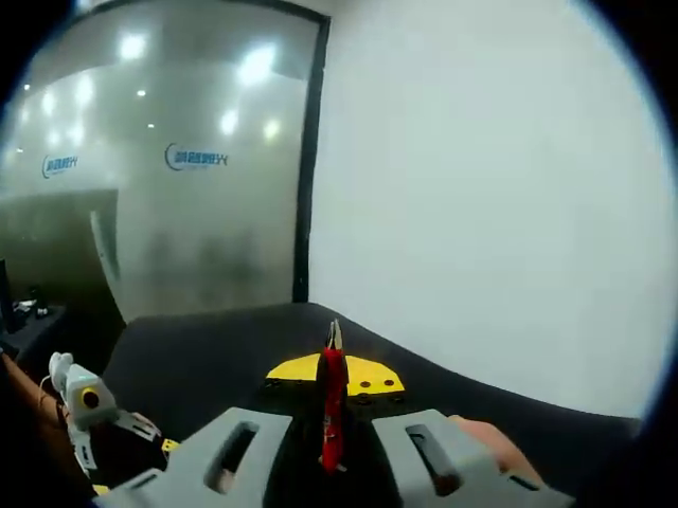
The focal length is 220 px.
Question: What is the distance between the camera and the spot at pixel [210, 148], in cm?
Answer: Relative to the camera, the spot at pixel [210, 148] sits at a depth of 63.2 centimetres.

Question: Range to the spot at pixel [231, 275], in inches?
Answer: The spot at pixel [231, 275] appears at a camera distance of 29.4 inches.

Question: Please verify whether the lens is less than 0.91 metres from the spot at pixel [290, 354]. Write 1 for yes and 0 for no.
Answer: 1

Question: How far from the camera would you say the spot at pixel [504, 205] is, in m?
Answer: The spot at pixel [504, 205] is at a depth of 0.318 metres.

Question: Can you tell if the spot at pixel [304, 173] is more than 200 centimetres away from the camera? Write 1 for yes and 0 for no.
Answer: 0

